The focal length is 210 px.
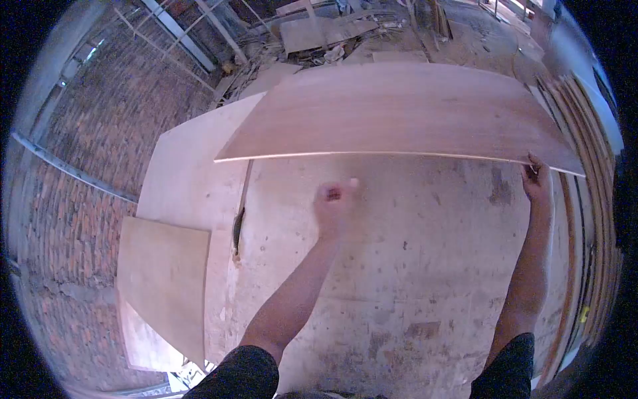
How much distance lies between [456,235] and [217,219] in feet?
2.55

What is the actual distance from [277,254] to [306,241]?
0.10 m

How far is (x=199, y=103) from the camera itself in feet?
7.14

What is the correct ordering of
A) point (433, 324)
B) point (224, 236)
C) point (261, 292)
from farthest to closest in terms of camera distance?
point (224, 236), point (261, 292), point (433, 324)

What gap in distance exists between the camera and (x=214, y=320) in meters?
0.59

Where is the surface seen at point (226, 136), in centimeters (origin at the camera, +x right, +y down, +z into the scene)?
(-37.0, -26.3, 74.9)

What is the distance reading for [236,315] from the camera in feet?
1.88

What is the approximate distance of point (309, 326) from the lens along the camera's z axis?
1.626 ft

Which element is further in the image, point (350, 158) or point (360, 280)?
point (350, 158)

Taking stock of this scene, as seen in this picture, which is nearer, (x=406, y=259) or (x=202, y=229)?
(x=406, y=259)

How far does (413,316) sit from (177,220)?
98.5 centimetres

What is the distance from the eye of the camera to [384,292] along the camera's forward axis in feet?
1.51

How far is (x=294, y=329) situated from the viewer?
0.33m

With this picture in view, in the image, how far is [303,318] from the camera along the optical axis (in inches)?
13.48

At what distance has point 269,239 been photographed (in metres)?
0.61

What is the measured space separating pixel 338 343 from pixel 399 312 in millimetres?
184

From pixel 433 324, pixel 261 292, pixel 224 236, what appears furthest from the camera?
pixel 224 236

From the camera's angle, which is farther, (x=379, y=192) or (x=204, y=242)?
(x=204, y=242)

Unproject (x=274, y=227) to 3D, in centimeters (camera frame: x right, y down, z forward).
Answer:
(-13.0, 8.1, 62.7)

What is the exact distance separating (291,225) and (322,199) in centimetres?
22.1

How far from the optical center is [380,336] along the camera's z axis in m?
0.42

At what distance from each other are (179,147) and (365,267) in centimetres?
107.6

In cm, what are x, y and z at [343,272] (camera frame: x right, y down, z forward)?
(7.0, 18.7, 51.2)
